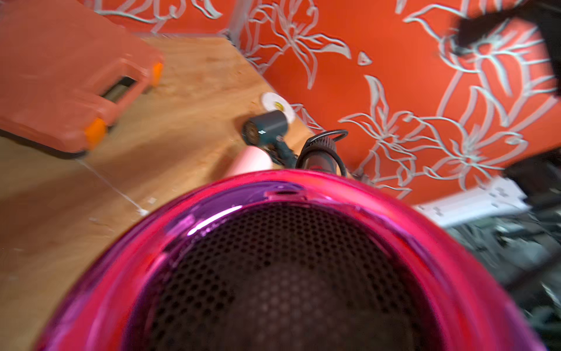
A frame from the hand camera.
**nearer the camera? the point at x=86, y=238 or the point at x=462, y=65
Answer in JSON.**
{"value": "point at x=86, y=238"}

**Depth estimate for the point at x=441, y=182, please. Use cm. Answer in JSON.**
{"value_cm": 63.8}

**Is distance camera to the point at x=400, y=313 smaller than 4 centimetres? Answer in JSON.**
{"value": false}

**Tell me the distance between the camera and the point at x=433, y=70. Use cm. Answer in JSON.**
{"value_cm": 56.5}

**Find the distance between the point at x=389, y=78 and the camera. Use cm. Answer in JSON.**
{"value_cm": 62.5}

**what depth is the point at x=297, y=126 at
Use cm. Answer in JSON.**
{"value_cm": 73.8}

